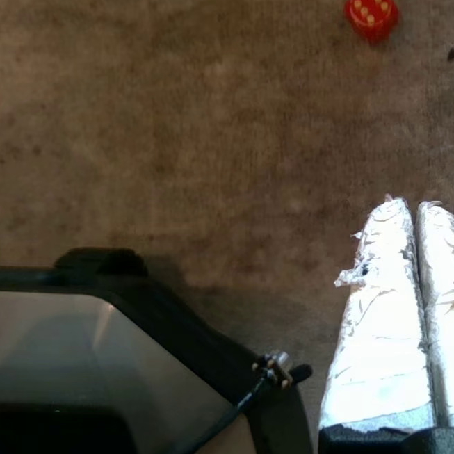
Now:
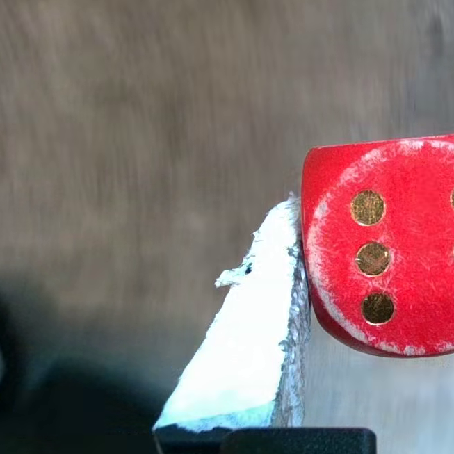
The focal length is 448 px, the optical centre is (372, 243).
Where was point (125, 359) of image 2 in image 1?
[229, 334]
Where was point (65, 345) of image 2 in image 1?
[186, 319]
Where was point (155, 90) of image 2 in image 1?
[274, 114]
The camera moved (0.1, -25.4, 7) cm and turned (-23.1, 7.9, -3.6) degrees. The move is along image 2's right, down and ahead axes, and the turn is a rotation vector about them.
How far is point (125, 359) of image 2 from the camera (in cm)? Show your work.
In image 1: (229, 334)
Lens distortion: small
With the camera's turn undone = (229, 334) rotated by (23.1, -7.9, 3.6) degrees = (156, 139)
Parallax in y = 139 − 359 = -220 px
Pixels from centre = 139 − 243 = -104 px
Depth = (focal length × move down − pixels from centre × move ahead) / parallax = (448 × (-25.4) − (-104) × 7) / (-220) = (-11379.2 − (-728)) / (-220) = -10651.2 / (-220) = 48.4 cm
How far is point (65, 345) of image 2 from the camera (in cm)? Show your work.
In image 1: (186, 319)
Lens distortion: small
With the camera's turn undone = (186, 319) rotated by (23.1, -7.9, 3.6) degrees = (105, 119)
Parallax in y = 119 − 345 = -226 px
Pixels from centre = 119 − 243 = -124 px
Depth = (focal length × move down − pixels from centre × move ahead) / parallax = (448 × (-25.4) − (-124) × 7) / (-226) = (-11379.2 − (-868)) / (-226) = -10511.2 / (-226) = 46.5 cm
